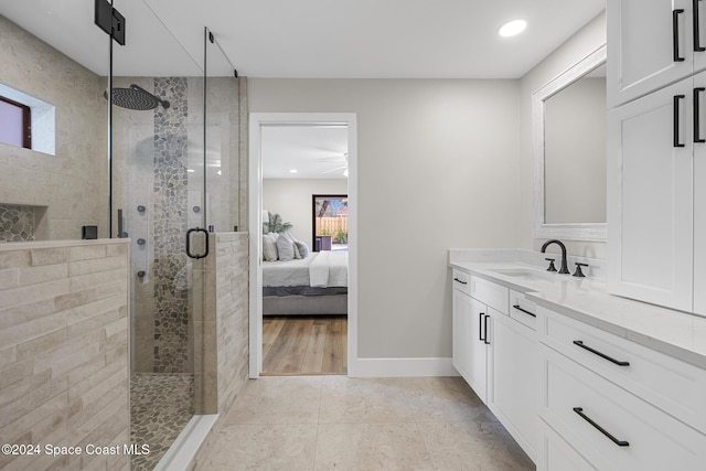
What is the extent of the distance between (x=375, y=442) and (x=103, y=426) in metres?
1.39

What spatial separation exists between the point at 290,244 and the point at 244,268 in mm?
2702

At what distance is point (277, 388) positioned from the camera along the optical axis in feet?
8.29

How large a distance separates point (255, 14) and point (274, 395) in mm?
2578

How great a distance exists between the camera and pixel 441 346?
272cm

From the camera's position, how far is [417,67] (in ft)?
8.34

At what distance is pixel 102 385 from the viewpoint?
112 centimetres

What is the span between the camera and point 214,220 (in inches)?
86.6

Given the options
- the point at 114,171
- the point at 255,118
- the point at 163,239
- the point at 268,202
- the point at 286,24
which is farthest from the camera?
the point at 268,202

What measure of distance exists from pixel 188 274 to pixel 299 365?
4.89ft

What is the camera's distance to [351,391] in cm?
248

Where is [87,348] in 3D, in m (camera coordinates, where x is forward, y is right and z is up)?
(1.06, -0.87, -0.37)

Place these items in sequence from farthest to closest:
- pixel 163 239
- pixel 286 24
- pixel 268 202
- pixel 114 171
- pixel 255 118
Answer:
1. pixel 268 202
2. pixel 255 118
3. pixel 286 24
4. pixel 163 239
5. pixel 114 171

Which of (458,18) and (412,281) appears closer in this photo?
(458,18)

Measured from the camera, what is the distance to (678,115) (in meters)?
1.07

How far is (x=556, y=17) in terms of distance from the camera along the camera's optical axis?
193cm

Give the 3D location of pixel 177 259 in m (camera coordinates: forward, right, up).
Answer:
(1.80, -0.98, -0.14)

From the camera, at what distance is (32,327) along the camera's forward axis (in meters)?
0.87

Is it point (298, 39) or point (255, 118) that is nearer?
point (298, 39)

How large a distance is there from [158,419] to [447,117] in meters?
2.86

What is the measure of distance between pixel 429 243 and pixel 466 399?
1.21 meters

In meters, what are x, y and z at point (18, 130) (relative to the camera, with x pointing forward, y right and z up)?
(0.84, -0.88, 0.27)

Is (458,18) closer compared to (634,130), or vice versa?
(634,130)
